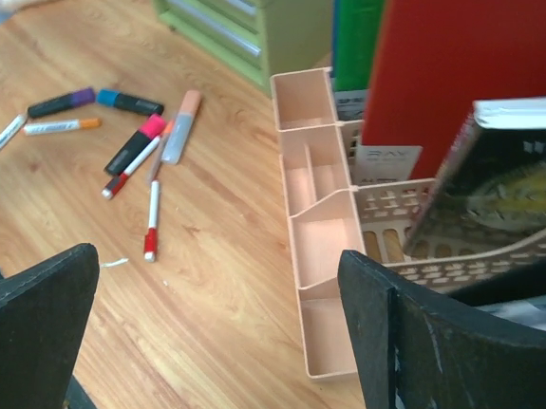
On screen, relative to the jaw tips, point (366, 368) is lower.
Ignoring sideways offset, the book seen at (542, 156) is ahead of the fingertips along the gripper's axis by 11.4 cm.
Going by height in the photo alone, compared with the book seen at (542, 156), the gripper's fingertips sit lower.
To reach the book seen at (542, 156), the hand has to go right.
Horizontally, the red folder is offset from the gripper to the right.
